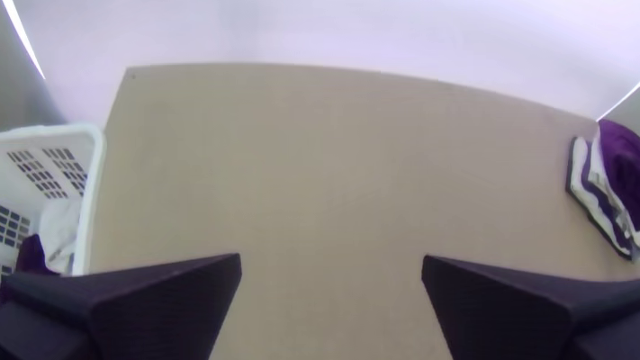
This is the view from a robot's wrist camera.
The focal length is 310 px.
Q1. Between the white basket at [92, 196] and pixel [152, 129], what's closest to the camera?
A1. Pretty sure it's the white basket at [92, 196].

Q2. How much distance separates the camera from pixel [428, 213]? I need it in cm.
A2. Roughly 43.2 centimetres from the viewpoint.

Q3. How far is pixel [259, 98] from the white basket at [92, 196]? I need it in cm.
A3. They're about 29.4 centimetres apart.

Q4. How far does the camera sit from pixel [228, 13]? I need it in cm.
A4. That's 51.4 centimetres.

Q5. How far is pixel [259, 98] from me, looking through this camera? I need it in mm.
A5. Close to 468 millimetres.

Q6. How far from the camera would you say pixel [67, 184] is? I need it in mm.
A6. I'd estimate 483 millimetres.

